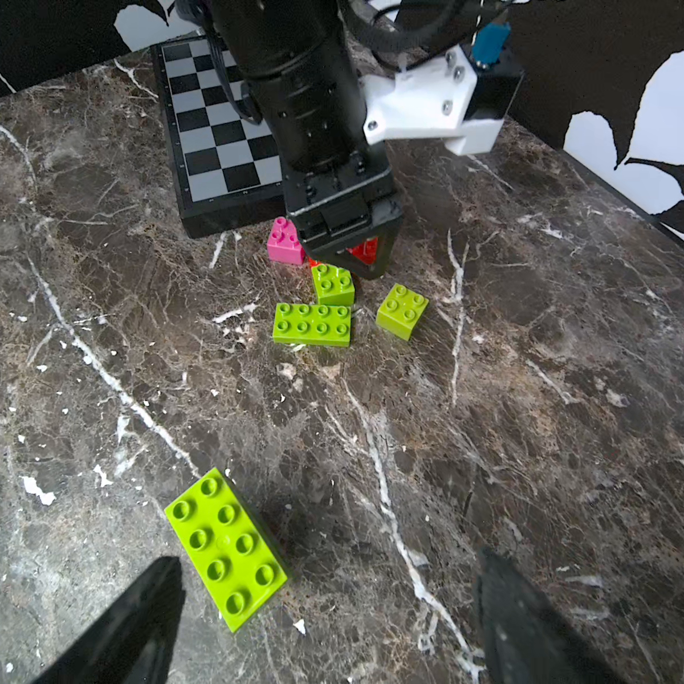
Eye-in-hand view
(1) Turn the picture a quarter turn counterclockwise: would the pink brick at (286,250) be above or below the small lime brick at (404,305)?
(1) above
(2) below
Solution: 2
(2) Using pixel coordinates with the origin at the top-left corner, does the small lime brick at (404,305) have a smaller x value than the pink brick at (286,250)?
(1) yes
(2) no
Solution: 2
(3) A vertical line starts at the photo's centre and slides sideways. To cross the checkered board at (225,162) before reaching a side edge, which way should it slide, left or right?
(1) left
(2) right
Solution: 1
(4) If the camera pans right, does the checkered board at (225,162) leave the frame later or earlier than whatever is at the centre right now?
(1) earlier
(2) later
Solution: 1
